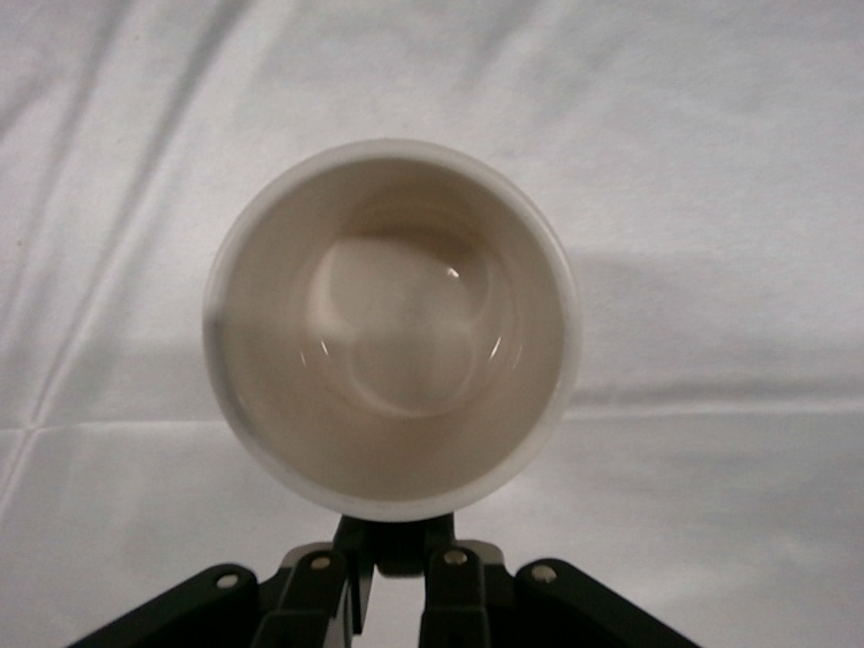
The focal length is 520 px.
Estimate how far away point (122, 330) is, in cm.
31.9
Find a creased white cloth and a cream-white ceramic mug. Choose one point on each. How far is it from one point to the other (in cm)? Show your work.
Creased white cloth: at (682, 135), depth ≈ 27.6 cm
Cream-white ceramic mug: at (392, 303), depth ≈ 19.8 cm
Gap across the image ≈ 17.5 cm
Depth gap = 27.6 - 19.8 = 7.8 cm
Distance = sqrt(gap across the image^2 + depth gap^2) = sqrt(17.5^2 + 7.8^2) = 19.2 cm
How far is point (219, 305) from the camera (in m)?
0.127
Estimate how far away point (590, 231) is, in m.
0.284
